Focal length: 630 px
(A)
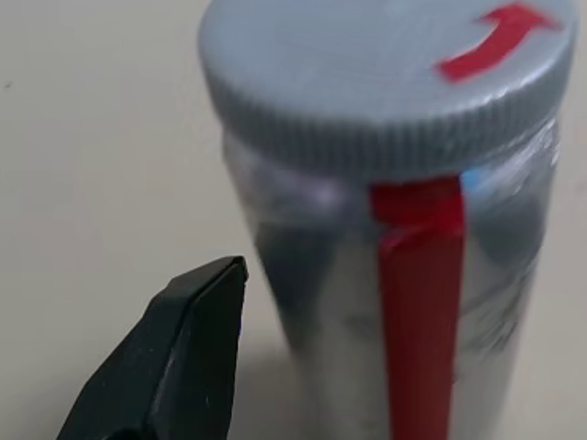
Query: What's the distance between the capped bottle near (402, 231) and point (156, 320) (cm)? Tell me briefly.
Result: My estimate is 4.0 centimeters.
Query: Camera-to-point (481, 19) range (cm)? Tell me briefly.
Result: I'd estimate 8.0 centimeters.
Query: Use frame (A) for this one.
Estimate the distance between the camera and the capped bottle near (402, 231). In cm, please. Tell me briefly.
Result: About 7.9 centimeters.
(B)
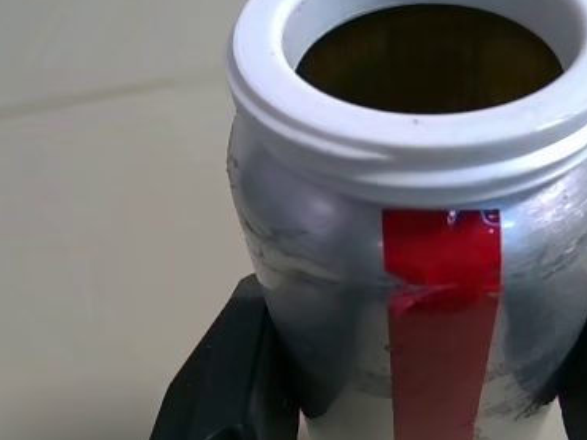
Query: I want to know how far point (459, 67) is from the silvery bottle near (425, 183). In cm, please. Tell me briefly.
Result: ~3.7 centimeters
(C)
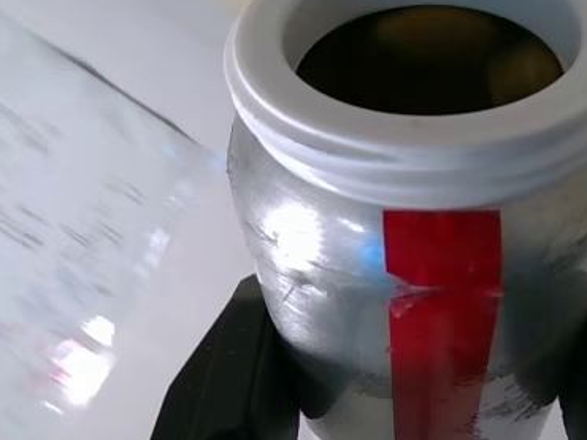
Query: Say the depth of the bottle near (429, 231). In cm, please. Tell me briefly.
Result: Roughly 6.5 centimeters from the viewpoint.
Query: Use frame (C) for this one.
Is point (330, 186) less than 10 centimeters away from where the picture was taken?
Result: yes
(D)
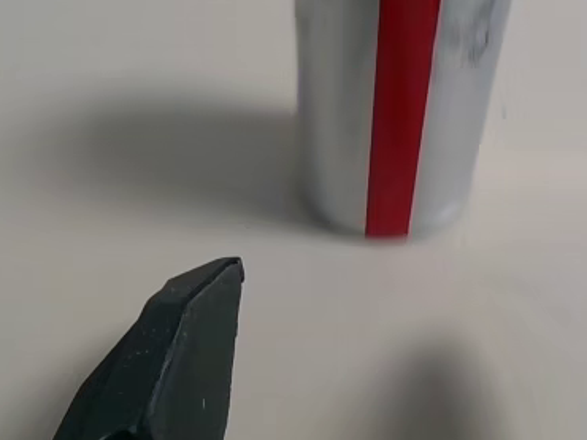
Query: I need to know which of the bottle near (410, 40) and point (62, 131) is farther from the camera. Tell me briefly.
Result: point (62, 131)
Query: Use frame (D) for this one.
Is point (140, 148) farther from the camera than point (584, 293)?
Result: yes
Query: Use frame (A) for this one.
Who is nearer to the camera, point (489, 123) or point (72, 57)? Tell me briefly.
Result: Closer: point (489, 123)
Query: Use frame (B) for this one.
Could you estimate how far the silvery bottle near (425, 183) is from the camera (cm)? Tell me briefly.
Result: I'd estimate 6.2 centimeters.
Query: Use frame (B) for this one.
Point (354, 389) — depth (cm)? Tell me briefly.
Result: It's roughly 8.6 centimeters from the lens.
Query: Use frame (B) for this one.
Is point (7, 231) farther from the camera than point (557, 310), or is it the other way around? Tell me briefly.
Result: Point (7, 231) is further away.
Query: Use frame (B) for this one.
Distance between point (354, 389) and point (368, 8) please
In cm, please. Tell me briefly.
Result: Around 5.2 centimeters, point to point.
